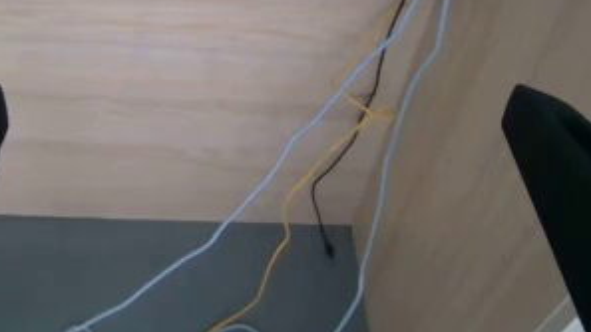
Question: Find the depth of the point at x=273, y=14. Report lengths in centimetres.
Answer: about 93.1 cm

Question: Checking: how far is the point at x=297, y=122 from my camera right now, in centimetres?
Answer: about 109.7 cm

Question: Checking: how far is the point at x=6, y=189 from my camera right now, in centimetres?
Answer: about 115.0 cm

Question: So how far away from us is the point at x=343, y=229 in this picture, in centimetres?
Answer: about 129.4 cm

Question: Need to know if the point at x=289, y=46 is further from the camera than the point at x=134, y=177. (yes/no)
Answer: no

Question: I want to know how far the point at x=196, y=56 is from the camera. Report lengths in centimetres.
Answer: about 97.2 cm

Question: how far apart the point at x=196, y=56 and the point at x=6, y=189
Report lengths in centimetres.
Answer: about 45.7 cm

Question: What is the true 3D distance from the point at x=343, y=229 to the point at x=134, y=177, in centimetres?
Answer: about 40.6 cm

